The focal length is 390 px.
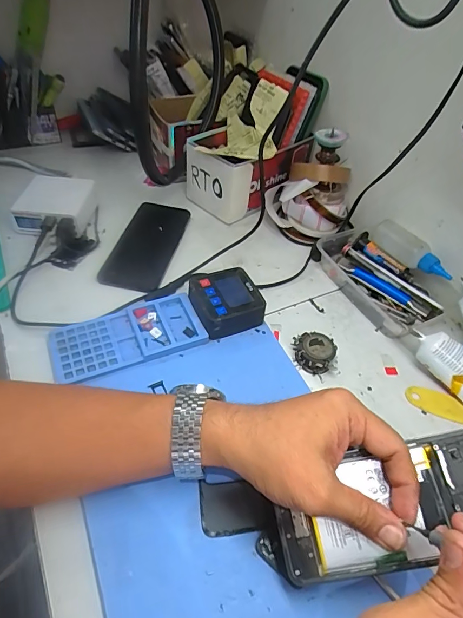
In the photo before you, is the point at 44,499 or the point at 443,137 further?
the point at 443,137

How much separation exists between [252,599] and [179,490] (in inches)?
3.50

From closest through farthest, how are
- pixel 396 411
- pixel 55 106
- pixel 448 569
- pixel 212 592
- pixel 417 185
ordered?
pixel 448 569 → pixel 212 592 → pixel 396 411 → pixel 417 185 → pixel 55 106

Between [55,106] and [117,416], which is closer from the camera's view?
[117,416]

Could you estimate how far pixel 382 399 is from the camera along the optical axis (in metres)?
0.397

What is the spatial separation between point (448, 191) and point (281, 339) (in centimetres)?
25.3

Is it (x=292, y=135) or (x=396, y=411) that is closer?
(x=396, y=411)

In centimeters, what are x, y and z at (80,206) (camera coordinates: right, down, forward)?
(-20.6, -14.0, 52.9)

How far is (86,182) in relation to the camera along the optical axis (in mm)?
548

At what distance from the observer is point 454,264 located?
0.452 metres

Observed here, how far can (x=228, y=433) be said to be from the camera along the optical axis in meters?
0.262

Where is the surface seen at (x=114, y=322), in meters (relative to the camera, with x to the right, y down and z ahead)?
(-0.124, 0.014, 0.409)

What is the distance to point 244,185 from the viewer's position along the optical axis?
522 mm

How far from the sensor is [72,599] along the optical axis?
26.2 cm

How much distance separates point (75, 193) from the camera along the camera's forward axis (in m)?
0.534

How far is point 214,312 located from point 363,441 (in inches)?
7.70

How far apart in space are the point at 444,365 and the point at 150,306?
12.25 inches

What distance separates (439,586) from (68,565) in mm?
238

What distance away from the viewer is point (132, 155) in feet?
2.240

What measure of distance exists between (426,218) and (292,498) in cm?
37.9

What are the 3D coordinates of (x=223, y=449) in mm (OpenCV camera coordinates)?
(-6, 96, 264)

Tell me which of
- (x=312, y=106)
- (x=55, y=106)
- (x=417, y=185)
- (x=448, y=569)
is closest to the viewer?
(x=448, y=569)

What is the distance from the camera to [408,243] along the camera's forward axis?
0.474 meters
